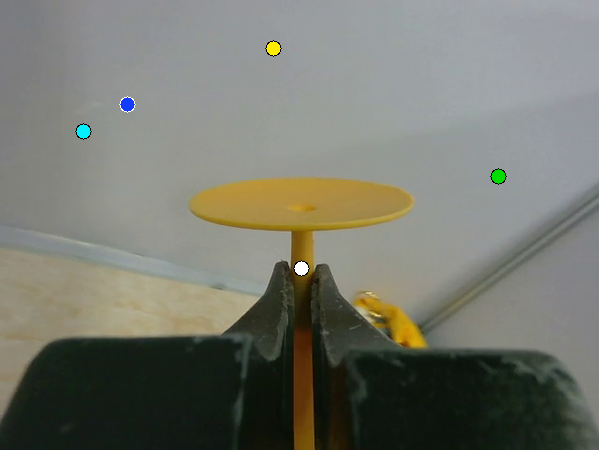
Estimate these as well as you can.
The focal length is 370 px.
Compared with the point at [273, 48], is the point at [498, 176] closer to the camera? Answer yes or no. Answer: No.
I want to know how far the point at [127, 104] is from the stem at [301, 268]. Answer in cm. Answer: 42.9
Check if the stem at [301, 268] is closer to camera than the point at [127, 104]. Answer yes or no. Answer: Yes.
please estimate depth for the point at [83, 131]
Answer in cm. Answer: 46.7
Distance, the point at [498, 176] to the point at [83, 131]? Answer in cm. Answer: 71.6
